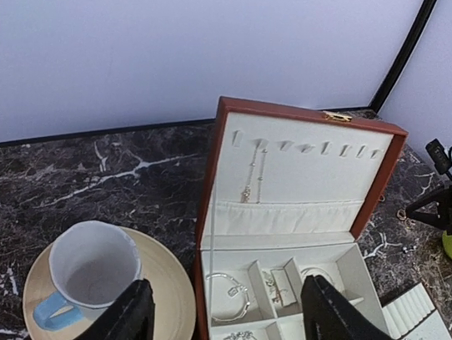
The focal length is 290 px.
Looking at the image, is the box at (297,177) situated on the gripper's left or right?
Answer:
For the box, it's right.
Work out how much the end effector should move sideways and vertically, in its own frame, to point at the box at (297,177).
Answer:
Move the gripper 8.0 centimetres right and 7.7 centimetres down.
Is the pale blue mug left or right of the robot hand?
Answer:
Left, no doubt.
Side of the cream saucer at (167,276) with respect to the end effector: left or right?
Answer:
Pretty sure it's left.
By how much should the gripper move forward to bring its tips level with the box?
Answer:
20.7 centimetres ahead.
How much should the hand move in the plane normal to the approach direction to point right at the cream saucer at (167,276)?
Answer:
Shift 7.0 centimetres left and 19.0 centimetres down.
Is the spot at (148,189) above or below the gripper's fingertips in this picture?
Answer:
The spot at (148,189) appears above the gripper's fingertips in the picture.
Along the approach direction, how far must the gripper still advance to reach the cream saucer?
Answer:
The cream saucer: 15.8 centimetres.
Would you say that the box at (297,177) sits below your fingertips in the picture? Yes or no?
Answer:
No.
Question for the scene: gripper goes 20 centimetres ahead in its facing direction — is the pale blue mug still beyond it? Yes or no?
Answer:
No
